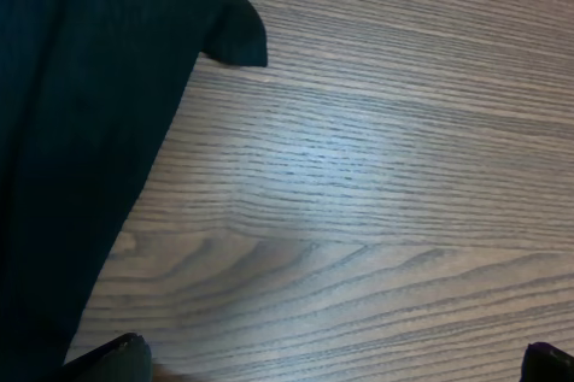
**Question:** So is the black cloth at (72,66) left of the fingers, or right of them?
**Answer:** left

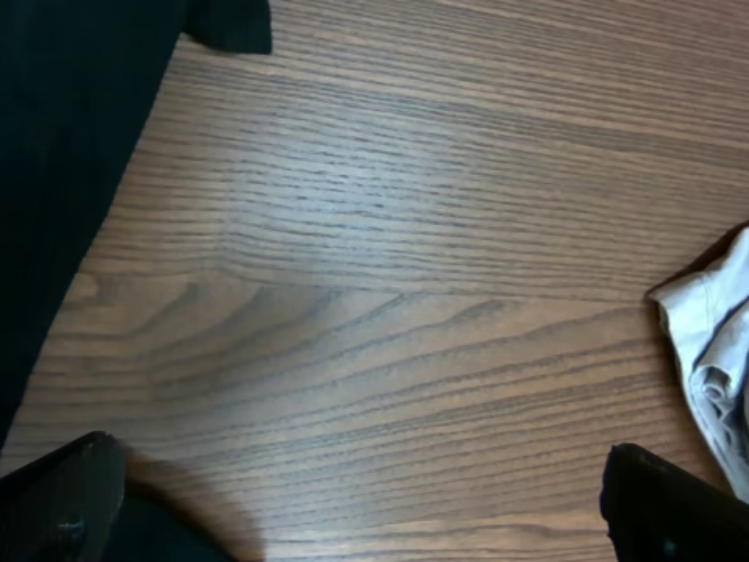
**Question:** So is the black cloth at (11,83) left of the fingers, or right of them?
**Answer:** left

